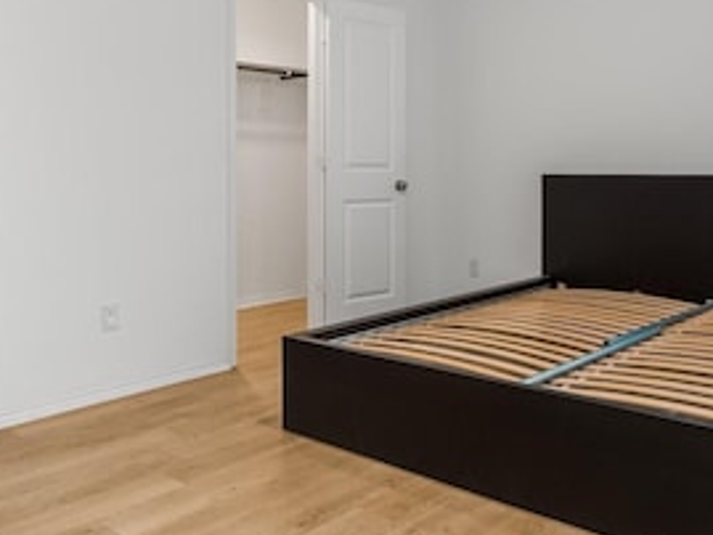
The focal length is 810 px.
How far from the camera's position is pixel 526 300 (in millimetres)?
3795

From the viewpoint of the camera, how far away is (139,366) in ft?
11.9

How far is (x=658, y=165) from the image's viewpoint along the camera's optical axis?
399 centimetres

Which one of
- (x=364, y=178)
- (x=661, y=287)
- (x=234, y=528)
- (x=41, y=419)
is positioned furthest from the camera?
(x=364, y=178)

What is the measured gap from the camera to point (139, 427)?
3.16 meters

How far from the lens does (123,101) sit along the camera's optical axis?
11.3 feet

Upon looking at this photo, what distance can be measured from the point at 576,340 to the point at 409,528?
3.47 feet

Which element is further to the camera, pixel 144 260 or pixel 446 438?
pixel 144 260

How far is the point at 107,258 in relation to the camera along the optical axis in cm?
349

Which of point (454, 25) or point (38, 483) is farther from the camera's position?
point (454, 25)

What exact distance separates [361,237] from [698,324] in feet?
6.67

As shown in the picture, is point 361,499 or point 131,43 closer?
point 361,499

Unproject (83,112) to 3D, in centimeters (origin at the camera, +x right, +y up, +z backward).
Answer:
(-111, 65, -334)

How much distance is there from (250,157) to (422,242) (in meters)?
1.41

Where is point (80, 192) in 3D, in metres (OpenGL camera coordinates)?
(-1.12, 0.32, -3.37)

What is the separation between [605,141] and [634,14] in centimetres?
68

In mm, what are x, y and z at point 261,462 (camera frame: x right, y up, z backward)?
(-304, -622, -2774)

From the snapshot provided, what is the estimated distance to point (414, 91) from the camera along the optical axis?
194 inches

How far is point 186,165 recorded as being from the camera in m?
3.72

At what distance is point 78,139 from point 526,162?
2.47 m

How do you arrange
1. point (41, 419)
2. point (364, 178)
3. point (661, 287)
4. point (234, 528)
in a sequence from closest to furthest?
point (234, 528)
point (41, 419)
point (661, 287)
point (364, 178)

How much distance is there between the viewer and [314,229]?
4500mm

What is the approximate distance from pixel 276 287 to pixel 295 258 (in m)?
0.26
